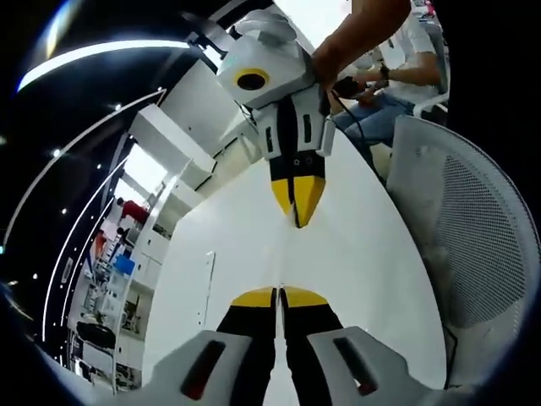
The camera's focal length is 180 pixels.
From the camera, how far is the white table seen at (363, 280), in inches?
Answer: 10.7 inches
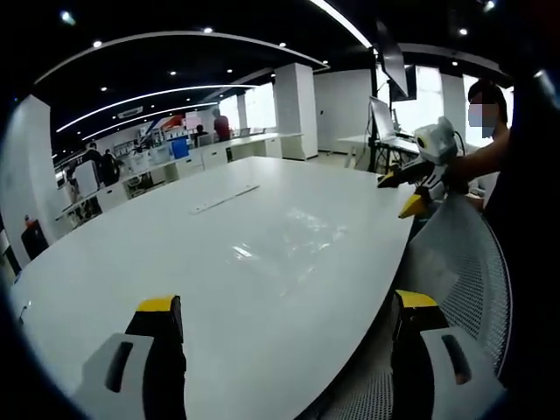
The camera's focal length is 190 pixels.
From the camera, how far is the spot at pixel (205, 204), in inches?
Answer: 25.4 inches
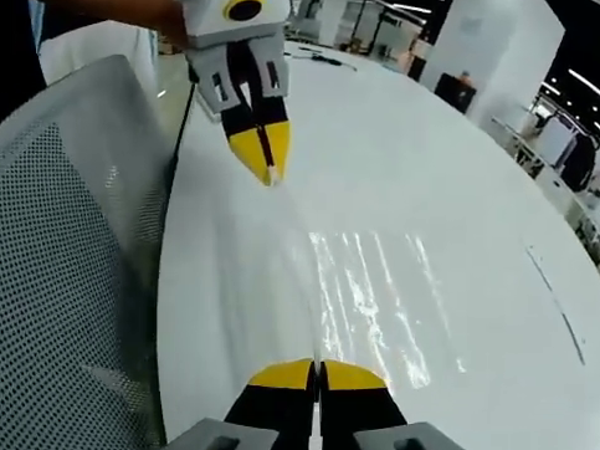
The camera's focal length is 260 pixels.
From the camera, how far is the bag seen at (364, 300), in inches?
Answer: 8.9 inches
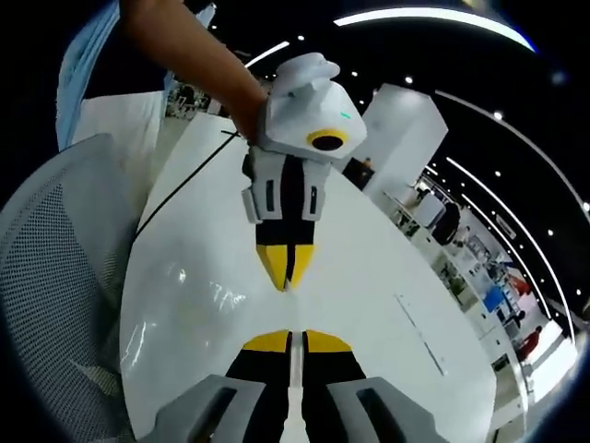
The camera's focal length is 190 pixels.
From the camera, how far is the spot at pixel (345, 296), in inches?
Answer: 14.6 inches
